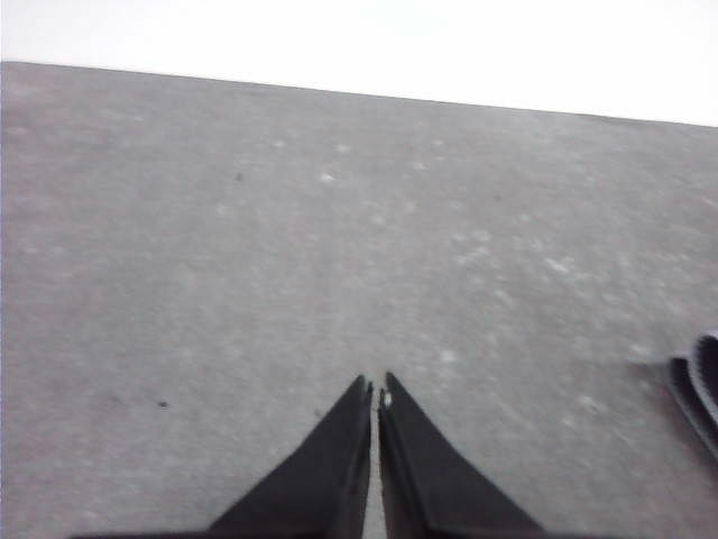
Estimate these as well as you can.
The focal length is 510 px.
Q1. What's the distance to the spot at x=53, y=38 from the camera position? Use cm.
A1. 63.0 cm.

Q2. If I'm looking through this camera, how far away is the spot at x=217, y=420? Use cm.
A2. 24.4 cm.

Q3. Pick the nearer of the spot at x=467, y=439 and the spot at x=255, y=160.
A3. The spot at x=467, y=439.

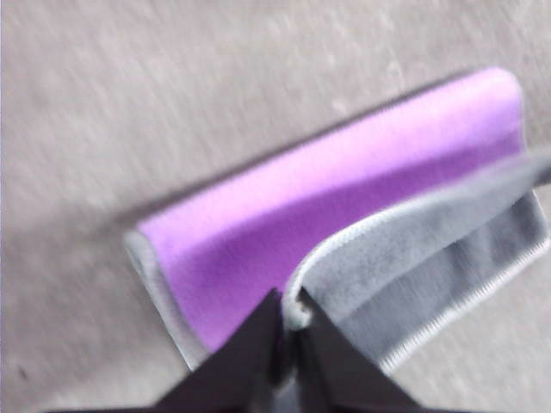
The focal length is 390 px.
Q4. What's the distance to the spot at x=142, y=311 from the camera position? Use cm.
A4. 16.1 cm.

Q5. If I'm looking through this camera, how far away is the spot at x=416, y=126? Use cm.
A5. 21.1 cm.

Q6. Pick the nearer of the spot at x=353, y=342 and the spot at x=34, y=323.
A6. The spot at x=34, y=323.

